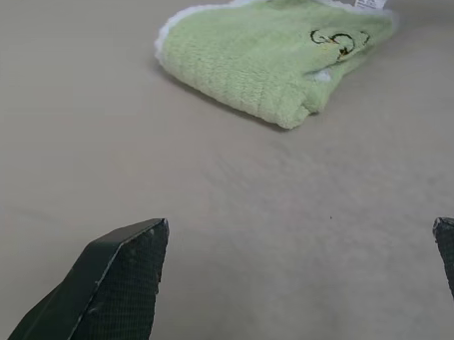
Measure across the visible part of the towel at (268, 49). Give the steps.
Actual size ≈ 13.1 cm
Opposite edges: (167, 21), (347, 72)
Size in the image = √((347 − 167)² + (72 − 21)²) = 187 px
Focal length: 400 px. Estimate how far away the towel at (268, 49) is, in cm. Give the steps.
Depth = focal length × actual size ÷ size in the image = 400 × 13.1 ÷ 187 = 28.0 cm
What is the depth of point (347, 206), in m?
0.209
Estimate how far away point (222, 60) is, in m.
0.250
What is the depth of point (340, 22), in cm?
30.8
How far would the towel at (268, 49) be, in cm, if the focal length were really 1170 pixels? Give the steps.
Depth = focal length × actual size ÷ size in the image = 1170 × 13.1 ÷ 187 = 82.0 cm
